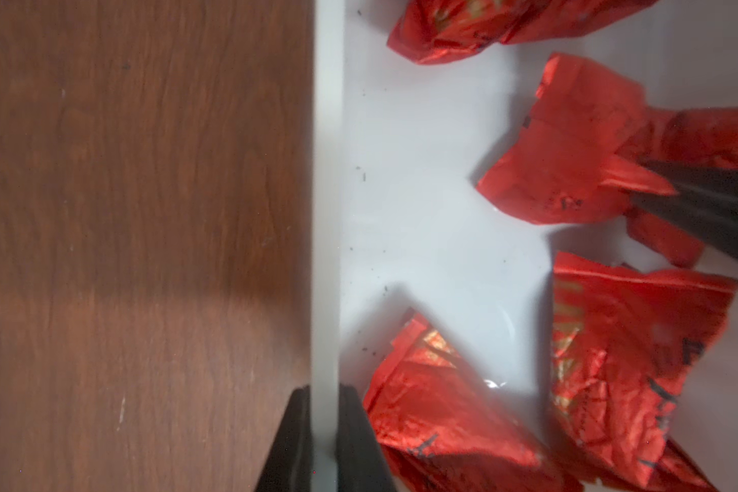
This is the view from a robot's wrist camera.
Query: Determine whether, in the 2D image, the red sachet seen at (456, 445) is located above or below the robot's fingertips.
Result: Below
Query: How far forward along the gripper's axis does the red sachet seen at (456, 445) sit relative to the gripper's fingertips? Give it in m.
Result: 0.014
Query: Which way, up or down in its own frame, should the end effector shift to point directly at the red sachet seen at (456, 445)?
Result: down
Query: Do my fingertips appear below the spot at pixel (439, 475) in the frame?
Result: No
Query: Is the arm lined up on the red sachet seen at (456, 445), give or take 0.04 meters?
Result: No
